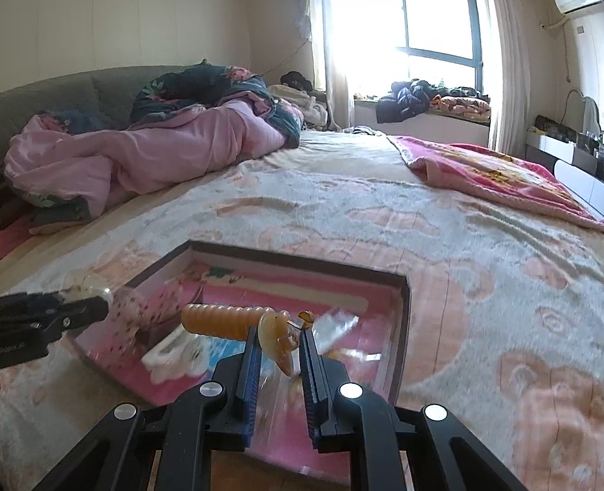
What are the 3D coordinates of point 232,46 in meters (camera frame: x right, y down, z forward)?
(-0.631, -2.003, 2.219)

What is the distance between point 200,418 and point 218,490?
0.463 feet

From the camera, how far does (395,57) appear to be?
2539 mm

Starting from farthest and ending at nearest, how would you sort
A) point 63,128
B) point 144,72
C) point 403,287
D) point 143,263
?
point 144,72
point 63,128
point 143,263
point 403,287

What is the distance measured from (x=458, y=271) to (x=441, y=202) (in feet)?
0.874

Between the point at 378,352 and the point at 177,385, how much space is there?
186 mm

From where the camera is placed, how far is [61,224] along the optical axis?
1.809ft

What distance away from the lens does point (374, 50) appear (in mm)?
2564

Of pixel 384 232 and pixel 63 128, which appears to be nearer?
pixel 384 232

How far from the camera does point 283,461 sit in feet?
0.493

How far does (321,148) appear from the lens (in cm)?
118.1

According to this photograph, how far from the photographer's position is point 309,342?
10.1cm

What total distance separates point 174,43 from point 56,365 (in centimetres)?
229.2

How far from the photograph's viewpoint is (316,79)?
93.84 inches

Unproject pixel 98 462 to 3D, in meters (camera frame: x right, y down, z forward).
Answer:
(-0.046, 0.050, 0.036)

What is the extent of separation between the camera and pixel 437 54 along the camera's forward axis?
7.832ft

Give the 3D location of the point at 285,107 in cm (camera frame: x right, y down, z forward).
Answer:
(-6.8, -68.2, 125.8)

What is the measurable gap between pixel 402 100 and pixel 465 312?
2618 mm

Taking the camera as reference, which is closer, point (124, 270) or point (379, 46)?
point (124, 270)

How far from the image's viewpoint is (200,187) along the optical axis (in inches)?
27.91

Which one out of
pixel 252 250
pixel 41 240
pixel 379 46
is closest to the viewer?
pixel 252 250

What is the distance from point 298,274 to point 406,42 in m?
3.418

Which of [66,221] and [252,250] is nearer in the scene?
[252,250]
